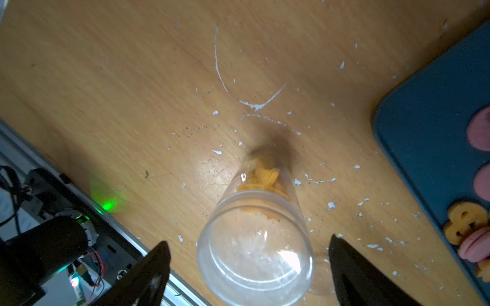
### Estimate the straight-line distance from the gripper tips to the blue tray seen at (x=424, y=114).
(A) 0.102 meters (B) 0.216 meters (C) 0.458 meters (D) 0.048 meters
(B)

